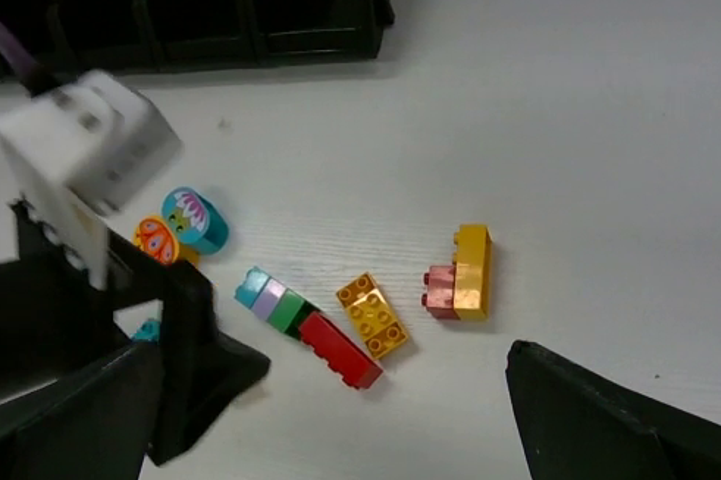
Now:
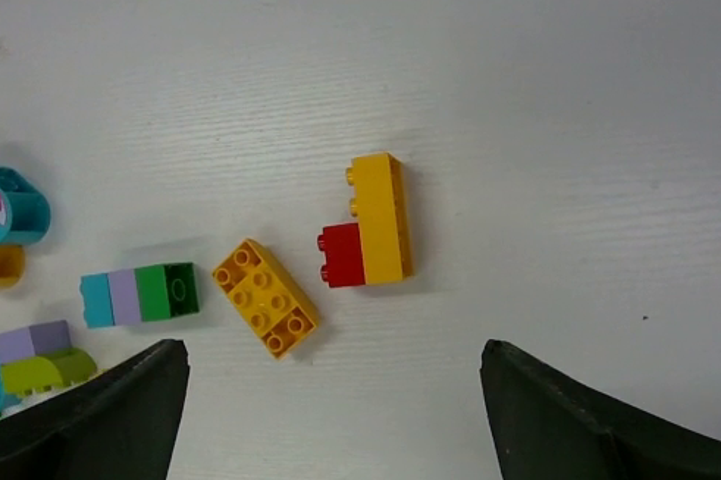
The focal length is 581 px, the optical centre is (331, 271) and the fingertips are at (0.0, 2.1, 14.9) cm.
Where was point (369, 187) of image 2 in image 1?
[468, 246]
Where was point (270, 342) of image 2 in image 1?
[371, 344]
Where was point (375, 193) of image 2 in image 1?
[472, 251]
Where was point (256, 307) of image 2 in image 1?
[365, 318]
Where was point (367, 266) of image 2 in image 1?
[457, 299]
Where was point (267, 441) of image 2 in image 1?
[348, 427]
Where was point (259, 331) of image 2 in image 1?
[364, 335]
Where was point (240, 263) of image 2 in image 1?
[359, 286]
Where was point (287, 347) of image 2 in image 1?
[383, 349]
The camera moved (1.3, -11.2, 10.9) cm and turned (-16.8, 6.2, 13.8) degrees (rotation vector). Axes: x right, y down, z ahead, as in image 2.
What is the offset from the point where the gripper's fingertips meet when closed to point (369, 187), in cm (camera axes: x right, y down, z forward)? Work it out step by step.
Same point in image 1: (468, 246)
Lens distortion: small
With the camera's turn undone = (468, 246) rotated by (16.8, -6.2, -13.8) degrees = (378, 45)
Disparity in y = 45 - 187 = -142 px
Pixels from centre = 45 - 271 = -226 px
Depth = (focal length × move down - pixels from centre × move ahead) / disparity = (581 × (-11.2) - (-226) × 10.9) / (-142) = (-6507.2 - (-2463.4)) / (-142) = -4043.8 / (-142) = 28.5 cm
Right of the camera = (x - centre x) × depth / focal length = (369 - 331) × 28.5 / 581 = 1.9 cm
Down from the camera = (y - centre y) × depth / focal length = (187 - 271) × 28.5 / 581 = -4.1 cm
Offset = (right, down, depth) - fingertips = (1.9, -4.1, 28.5) - (0.0, 2.1, 14.9) = (1.9, -6.2, 13.6) cm
Would closing now pinch that exact spot? no
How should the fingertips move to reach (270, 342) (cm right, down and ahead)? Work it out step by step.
Same point in image 1: (371, 344)
Lens distortion: small
With the camera's turn undone = (371, 344) rotated by (16.8, -6.2, -13.8) degrees = (304, 170)
Disparity in y = 170 - 342 = -172 px
Pixels from centre = 170 - 271 = -101 px
Depth = (focal length × move down - pixels from centre × move ahead) / disparity = (581 × (-11.2) - (-101) × 10.9) / (-172) = (-6507.2 - (-1100.9)) / (-172) = -5406.3 / (-172) = 31.4 cm
Right of the camera = (x - centre x) × depth / focal length = (270 - 331) × 31.4 / 581 = -3.3 cm
Down from the camera = (y - centre y) × depth / focal length = (342 - 271) × 31.4 / 581 = 3.8 cm
Offset = (right, down, depth) - fingertips = (-3.3, 3.8, 31.4) - (0.0, 2.1, 14.9) = (-3.3, 1.7, 16.5) cm
Would closing now pinch that exact spot? no
